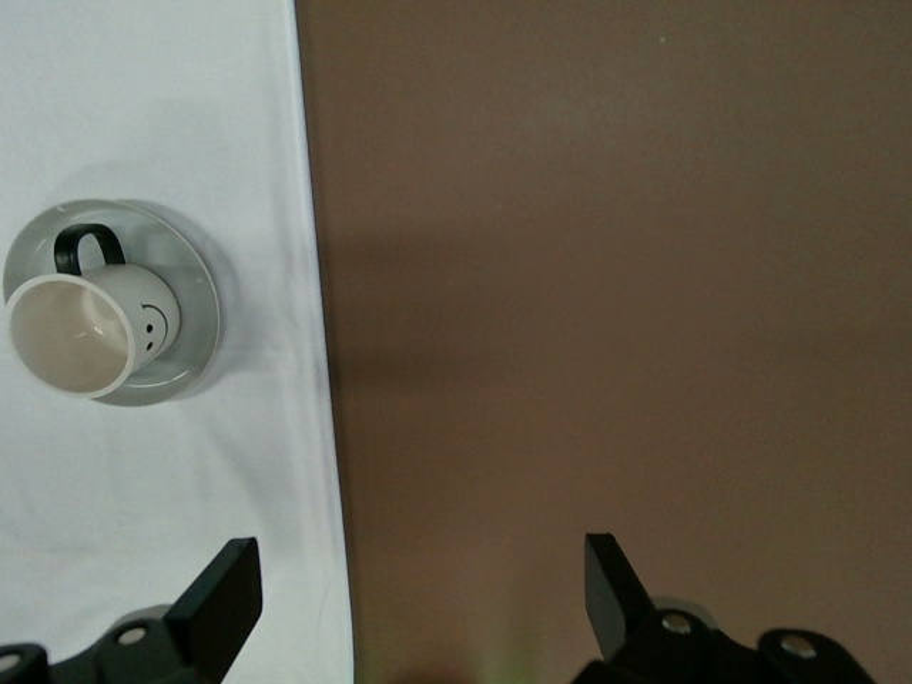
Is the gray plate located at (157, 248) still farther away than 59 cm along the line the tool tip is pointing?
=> No
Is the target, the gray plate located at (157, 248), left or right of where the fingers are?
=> Easy: left.
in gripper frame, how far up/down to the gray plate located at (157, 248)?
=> It's 10.6 cm up.
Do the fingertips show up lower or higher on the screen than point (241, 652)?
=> The fingertips are higher in the frame.
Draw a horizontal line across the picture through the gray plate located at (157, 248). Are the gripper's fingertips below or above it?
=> In the picture, the gripper's fingertips are below the gray plate located at (157, 248).
